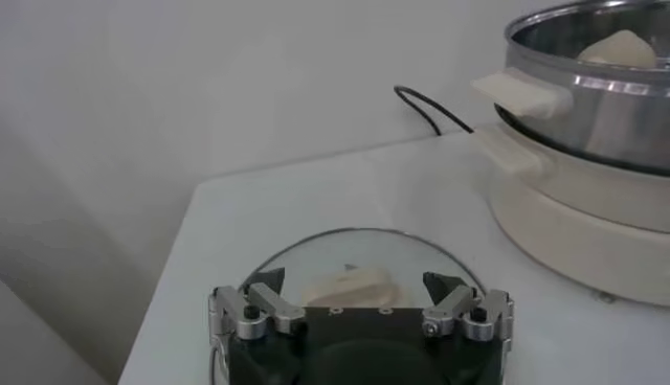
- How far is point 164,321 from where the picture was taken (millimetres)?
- Its depth is about 386 millimetres.
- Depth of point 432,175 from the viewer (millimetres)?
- Estimated at 529 millimetres.
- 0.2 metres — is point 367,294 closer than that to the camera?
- No.
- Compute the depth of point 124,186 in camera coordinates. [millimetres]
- Around 610 millimetres.
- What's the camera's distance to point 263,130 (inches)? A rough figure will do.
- Approximately 23 inches.
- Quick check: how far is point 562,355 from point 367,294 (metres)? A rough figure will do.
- Just about 0.18 metres.
